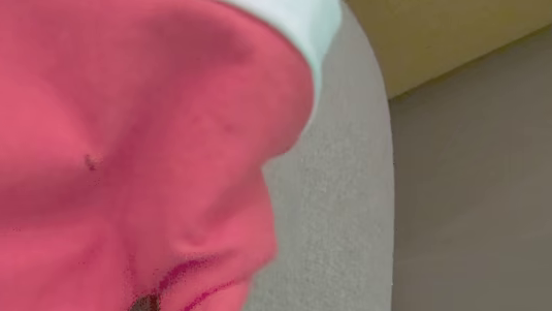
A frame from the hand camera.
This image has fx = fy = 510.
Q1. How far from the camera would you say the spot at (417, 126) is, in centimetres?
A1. About 59.6 cm

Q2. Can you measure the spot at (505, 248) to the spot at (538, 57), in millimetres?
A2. About 174 mm

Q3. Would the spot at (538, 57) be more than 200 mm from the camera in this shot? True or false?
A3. True

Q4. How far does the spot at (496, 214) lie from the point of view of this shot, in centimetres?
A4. About 49.8 cm

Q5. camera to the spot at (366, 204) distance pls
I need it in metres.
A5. About 0.315 m

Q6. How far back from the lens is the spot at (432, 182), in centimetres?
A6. About 55.5 cm

